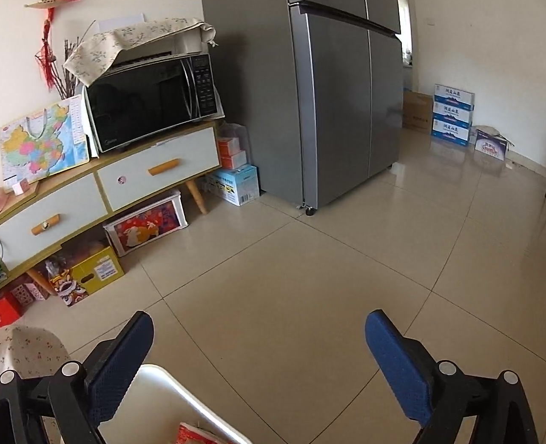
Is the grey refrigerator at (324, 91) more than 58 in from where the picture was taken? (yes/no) No
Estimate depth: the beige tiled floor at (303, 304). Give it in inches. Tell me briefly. It's 27.7 in away.
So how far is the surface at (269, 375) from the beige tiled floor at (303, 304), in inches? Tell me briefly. It's about 9.1 in.
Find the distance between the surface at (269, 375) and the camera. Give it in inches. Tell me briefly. About 20.9 in from the camera.
